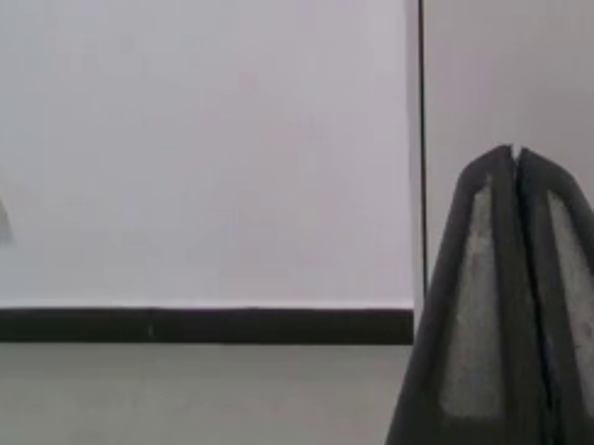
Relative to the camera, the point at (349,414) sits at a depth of 109.7 cm.
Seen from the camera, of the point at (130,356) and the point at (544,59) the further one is the point at (130,356).
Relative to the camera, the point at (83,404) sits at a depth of 116.9 cm.
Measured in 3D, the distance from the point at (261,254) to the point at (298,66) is 29.7 cm.
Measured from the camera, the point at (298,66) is 89.9 cm away.
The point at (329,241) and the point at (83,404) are 41.1 cm apart.
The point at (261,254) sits 109.9 cm from the camera.
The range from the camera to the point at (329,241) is 107.1 cm.
